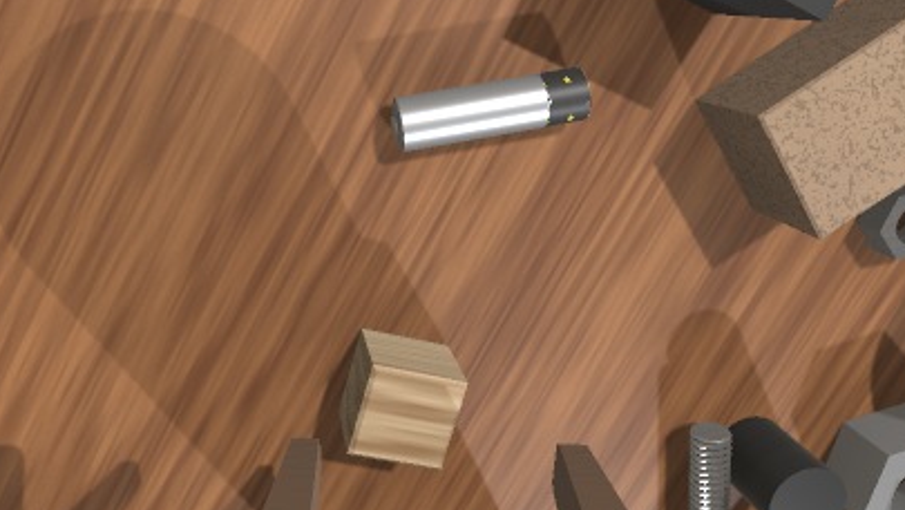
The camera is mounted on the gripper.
Among the box located at x=881, y=88 and the cube located at x=401, y=399, the end effector's fingertips are closer to the cube.
Centering the claw on the battery means moving it 1.9 cm to the right and 2.3 cm up.
My fingers reach the cylinder once I move 10.5 cm to the right, 7.9 cm down and 8.7 cm forward.
Getting the TCP in line with the spot at x=675, y=5 takes 7.1 cm to the right and 4.5 cm up.
The left/right displacement of the spot at x=597, y=437 relative to the tool tip is 5.9 cm to the right.
